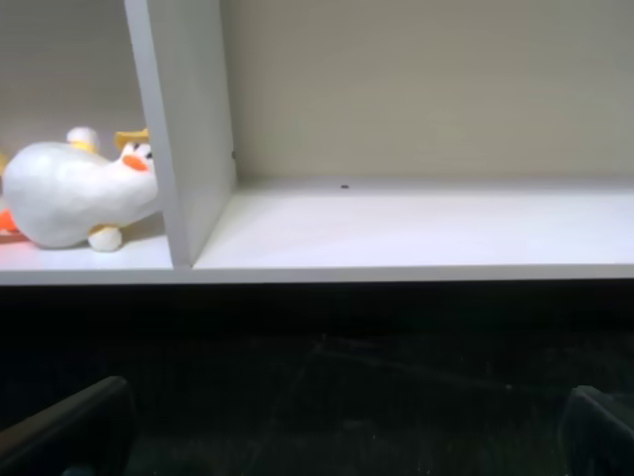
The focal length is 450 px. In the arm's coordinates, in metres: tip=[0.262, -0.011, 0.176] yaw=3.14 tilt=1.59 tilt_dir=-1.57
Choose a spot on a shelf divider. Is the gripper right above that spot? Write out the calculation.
Shelf divider: pixel (180, 124)
Where the gripper would land: below the picture
Error right in the picture: about -0.119 m
Error up in the picture: about 0.235 m
Picture right, in the arm's axes = (cos(yaw), sin(yaw)) = (cos(3.14), sin(3.14)) = (-1.000, 0.002)
Picture up, in the arm's axes = (-sin(yaw), cos(yaw)) = (-0.002, -1.000)
Move = error right * picture right + error up * picture up = -0.119 * (-1.000, 0.002) + 0.235 * (-0.002, -1.000) = (0.119, -0.235) m
New position = tip + move = (0.262, -0.011) + (0.119, -0.235) = (0.381, -0.246) m
Length of the move = sqrt(0.119^2 + (-0.235)^2) = 0.263 m
Lined up (within 0.02 m)? 0.263 >= 0.02, so no
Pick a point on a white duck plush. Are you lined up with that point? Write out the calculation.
White duck plush: pixel (85, 192)
Where the gripper would land: below the picture
Error right in the picture: about -0.188 m
Error up in the picture: about 0.217 m
Picture right, in the arm's axes = (cos(yaw), sin(yaw)) = (cos(3.14), sin(3.14)) = (-1.000, 0.002)
Picture up, in the arm's axes = (-sin(yaw), cos(yaw)) = (-0.002, -1.000)
Move = error right * picture right + error up * picture up = -0.188 * (-1.000, 0.002) + 0.217 * (-0.002, -1.000) = (0.188, -0.217) m
New position = tip + move = (0.262, -0.011) + (0.188, -0.217) = (0.450, -0.228) m
Length of the move = sqrt(0.188^2 + (-0.217)^2) = 0.287 m
Lined up (within 0.02 m)? 0.287 >= 0.02, so no
